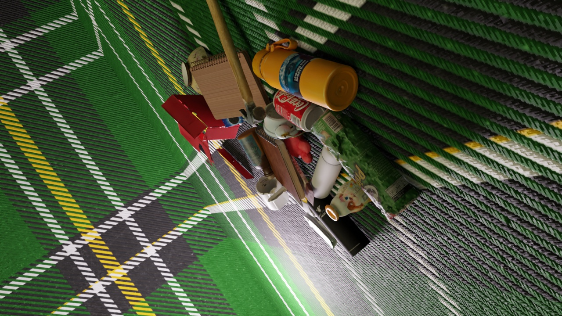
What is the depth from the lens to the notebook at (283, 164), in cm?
103.6
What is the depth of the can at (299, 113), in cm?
82.2
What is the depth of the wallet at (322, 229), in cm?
116.8
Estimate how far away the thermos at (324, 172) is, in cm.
88.1
